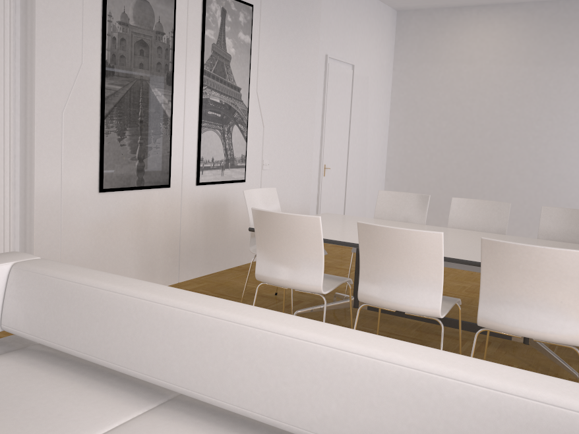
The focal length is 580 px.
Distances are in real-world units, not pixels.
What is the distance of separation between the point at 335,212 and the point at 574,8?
4.43 metres

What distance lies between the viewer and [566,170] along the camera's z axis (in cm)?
850

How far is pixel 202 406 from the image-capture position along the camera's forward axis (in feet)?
6.01

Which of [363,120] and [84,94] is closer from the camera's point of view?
[84,94]

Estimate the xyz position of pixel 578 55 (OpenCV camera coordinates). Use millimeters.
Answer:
(4074, -2284, 8282)

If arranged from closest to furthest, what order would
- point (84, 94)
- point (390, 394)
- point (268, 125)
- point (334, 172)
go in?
point (390, 394)
point (84, 94)
point (268, 125)
point (334, 172)

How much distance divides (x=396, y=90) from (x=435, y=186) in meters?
1.71

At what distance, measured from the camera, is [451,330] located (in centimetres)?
440

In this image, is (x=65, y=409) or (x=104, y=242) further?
(x=104, y=242)

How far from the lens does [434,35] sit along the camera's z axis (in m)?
9.26

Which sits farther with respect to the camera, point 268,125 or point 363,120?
point 363,120

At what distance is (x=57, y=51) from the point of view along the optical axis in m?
3.90

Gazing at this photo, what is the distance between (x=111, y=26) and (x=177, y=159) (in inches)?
50.3

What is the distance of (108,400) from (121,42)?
323cm

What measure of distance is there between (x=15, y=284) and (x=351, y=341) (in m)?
1.31

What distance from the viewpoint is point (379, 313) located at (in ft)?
12.2

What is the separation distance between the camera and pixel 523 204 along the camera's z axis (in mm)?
8834

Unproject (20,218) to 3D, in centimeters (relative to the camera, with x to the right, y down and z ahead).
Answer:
(-185, 1, 399)

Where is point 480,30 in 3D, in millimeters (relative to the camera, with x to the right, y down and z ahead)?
(2912, -2849, 8901)

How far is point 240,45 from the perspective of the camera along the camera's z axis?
18.5 feet

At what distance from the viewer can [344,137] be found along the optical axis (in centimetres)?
829

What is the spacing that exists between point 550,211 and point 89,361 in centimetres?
376

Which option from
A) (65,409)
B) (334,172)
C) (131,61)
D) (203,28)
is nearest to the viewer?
(65,409)
